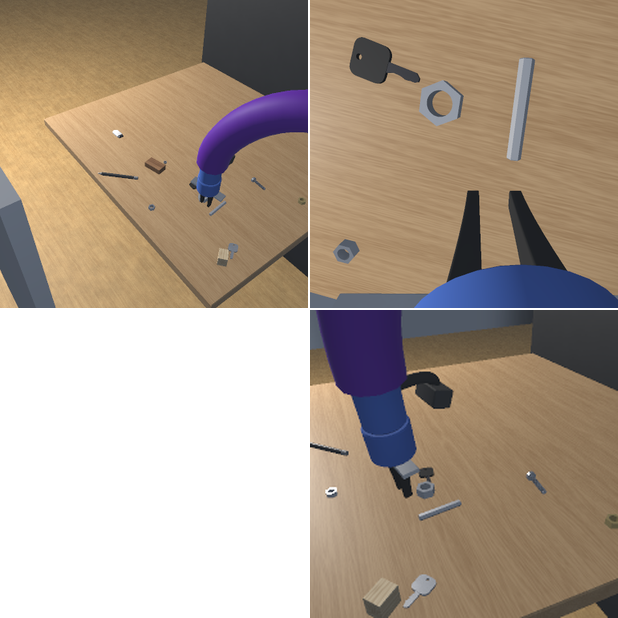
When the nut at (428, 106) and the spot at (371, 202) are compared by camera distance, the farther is the spot at (371, 202).
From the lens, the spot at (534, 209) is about 17.2 cm away.
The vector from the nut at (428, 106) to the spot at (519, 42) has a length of 7.2 cm.
